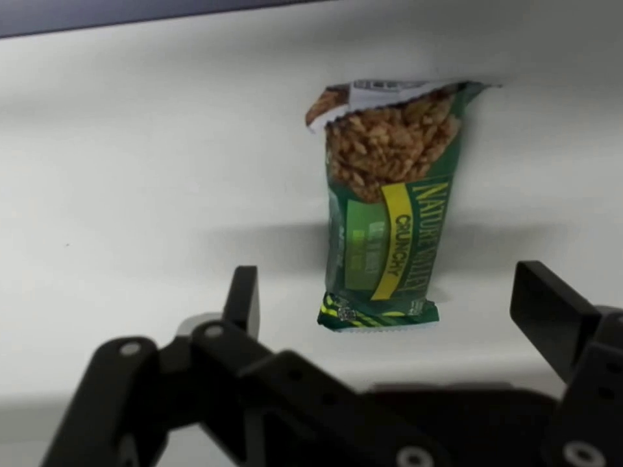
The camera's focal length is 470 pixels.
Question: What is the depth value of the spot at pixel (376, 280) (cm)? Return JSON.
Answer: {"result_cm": 19.9}

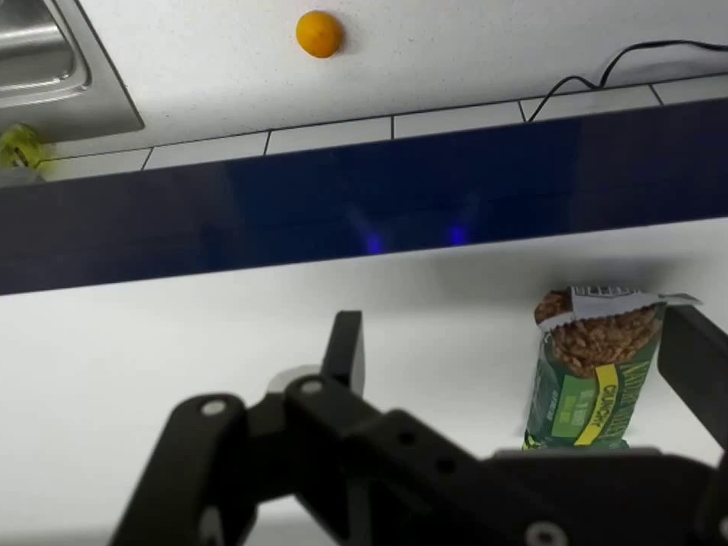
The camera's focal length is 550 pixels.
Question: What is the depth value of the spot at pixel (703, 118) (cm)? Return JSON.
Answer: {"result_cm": 22.3}

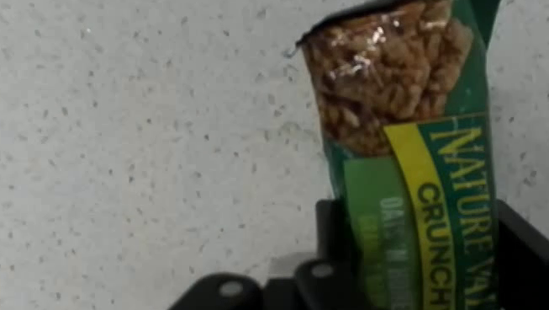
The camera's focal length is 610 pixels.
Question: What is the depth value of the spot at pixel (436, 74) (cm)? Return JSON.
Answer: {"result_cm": 14.2}

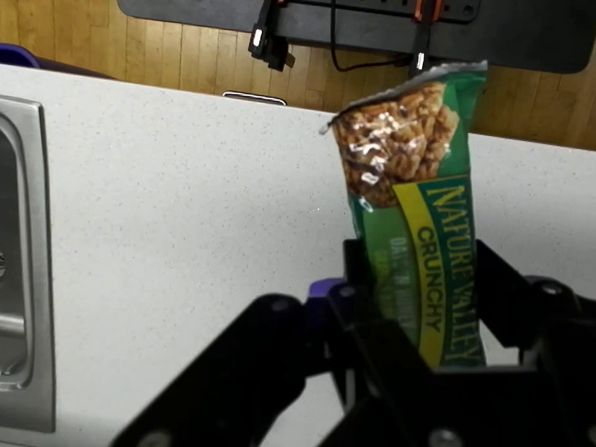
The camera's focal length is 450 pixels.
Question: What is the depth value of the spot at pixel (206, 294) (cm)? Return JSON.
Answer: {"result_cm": 69.8}

